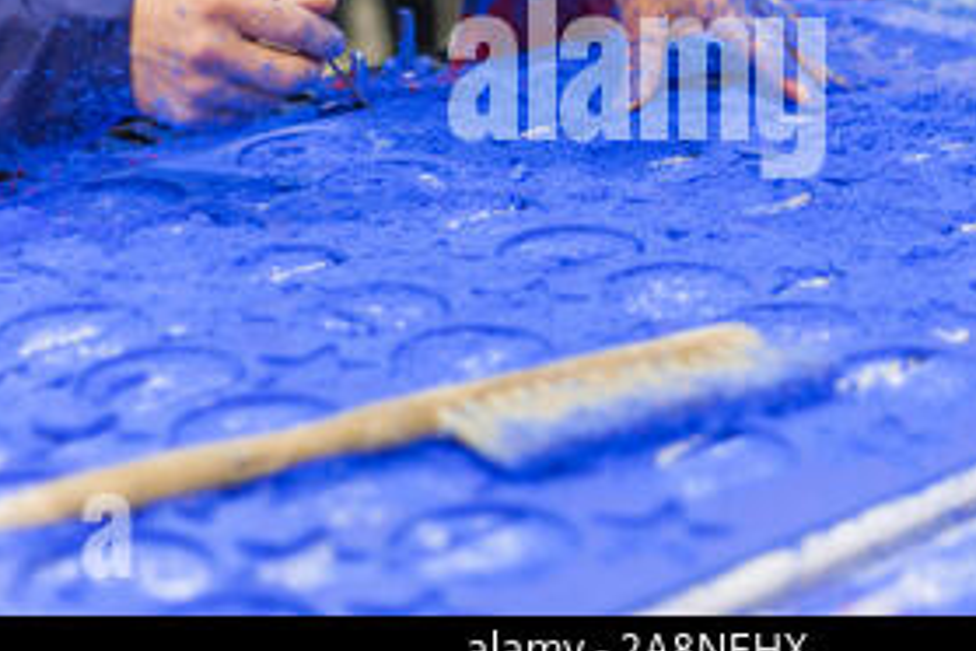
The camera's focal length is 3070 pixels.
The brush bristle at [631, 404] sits 1.21 meters from the camera.
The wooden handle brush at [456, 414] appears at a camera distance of 1.20 meters.
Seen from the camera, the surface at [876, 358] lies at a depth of 1.27 meters.
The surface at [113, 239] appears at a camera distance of 1.40 meters.
